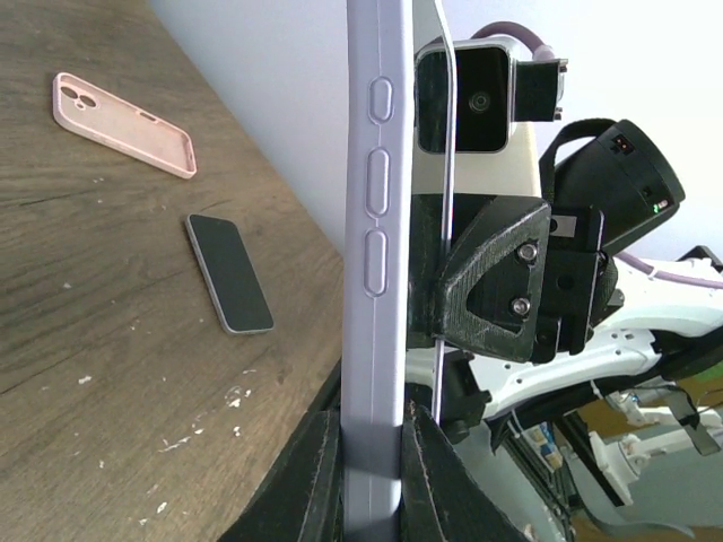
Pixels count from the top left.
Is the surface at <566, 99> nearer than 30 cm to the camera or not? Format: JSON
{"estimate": false}
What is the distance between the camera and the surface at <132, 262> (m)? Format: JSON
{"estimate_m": 0.401}
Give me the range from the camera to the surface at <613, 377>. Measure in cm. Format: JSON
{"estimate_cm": 71.2}
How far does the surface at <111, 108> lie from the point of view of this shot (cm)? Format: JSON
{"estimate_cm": 48.6}
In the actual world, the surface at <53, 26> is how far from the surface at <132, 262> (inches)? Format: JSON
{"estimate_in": 12.5}
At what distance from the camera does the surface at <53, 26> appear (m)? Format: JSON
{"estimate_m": 0.494}
